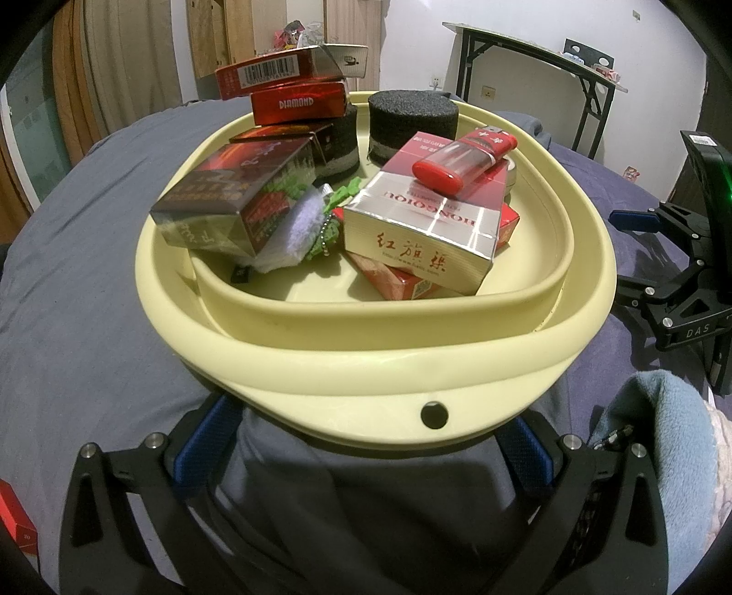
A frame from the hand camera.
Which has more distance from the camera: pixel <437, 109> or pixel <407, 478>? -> pixel <437, 109>
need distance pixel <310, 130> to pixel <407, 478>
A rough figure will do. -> 14 cm
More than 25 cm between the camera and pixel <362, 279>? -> nope
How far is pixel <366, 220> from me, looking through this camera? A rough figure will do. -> 9 cm
